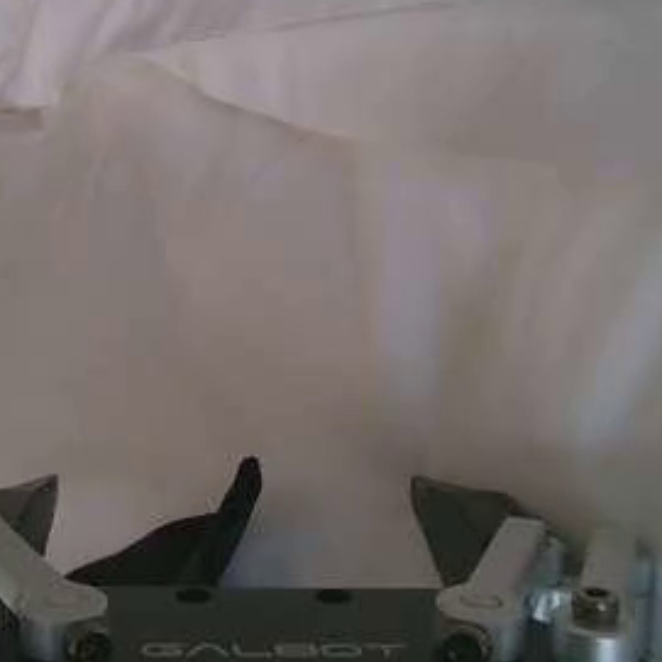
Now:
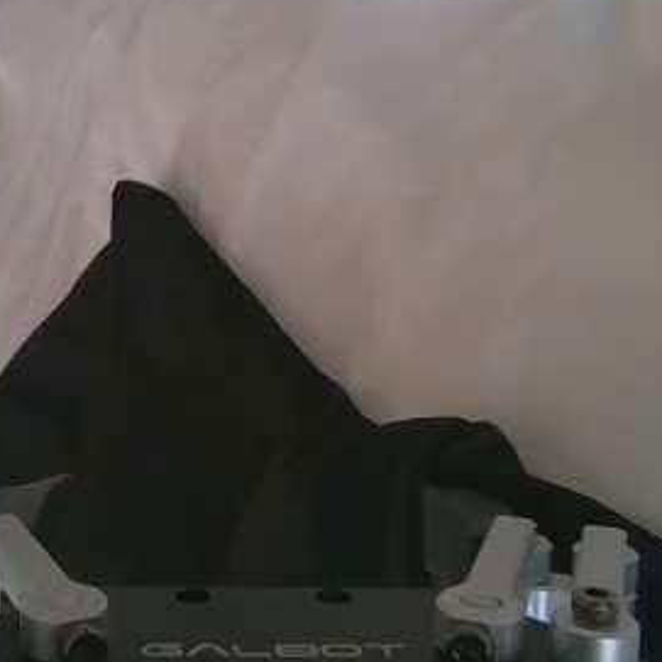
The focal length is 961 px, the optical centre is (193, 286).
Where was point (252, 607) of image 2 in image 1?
on the gripper
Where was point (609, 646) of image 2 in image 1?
on the gripper
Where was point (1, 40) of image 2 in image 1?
out of view
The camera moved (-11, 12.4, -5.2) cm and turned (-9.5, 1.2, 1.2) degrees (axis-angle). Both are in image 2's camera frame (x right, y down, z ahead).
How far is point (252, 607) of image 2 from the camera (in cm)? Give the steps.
Match in image 1: it moves with the camera, so can't triangulate
Estimated depth ≈ 13.3 cm
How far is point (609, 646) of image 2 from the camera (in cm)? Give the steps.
Match in image 1: it moves with the camera, so can't triangulate
Estimated depth ≈ 11.6 cm
